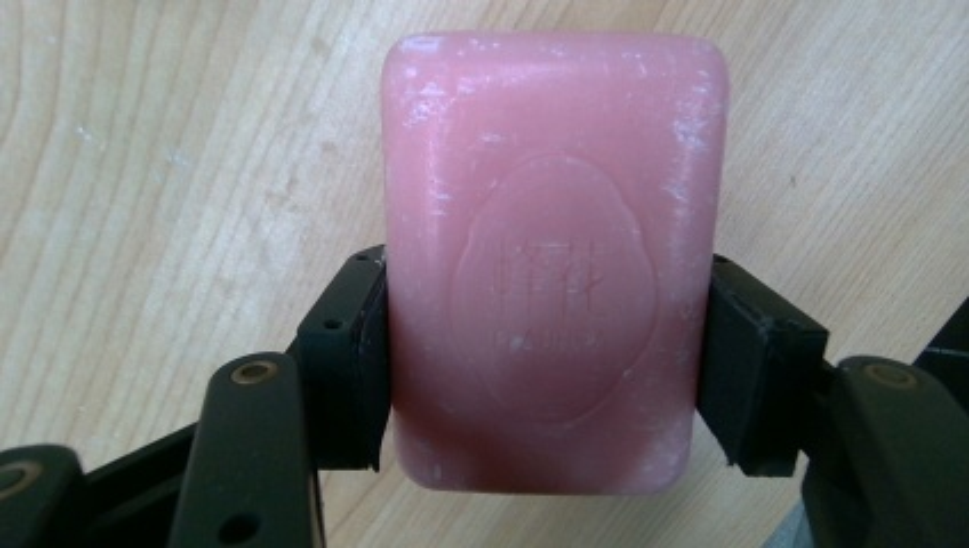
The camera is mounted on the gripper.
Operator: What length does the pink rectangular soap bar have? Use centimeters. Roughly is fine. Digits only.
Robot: 7
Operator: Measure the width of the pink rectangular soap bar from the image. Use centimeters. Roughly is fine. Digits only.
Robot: 5
